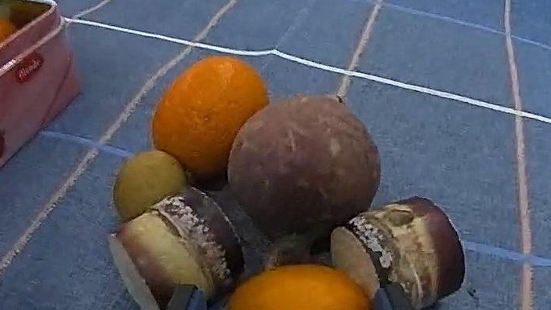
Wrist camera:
The round purple-brown fruit near (302, 166) is roughly 1.8 inches across.
The straight-line distance between the small green-brown fruit near (149, 182) and the round purple-brown fruit near (302, 166) is 2.0 inches.
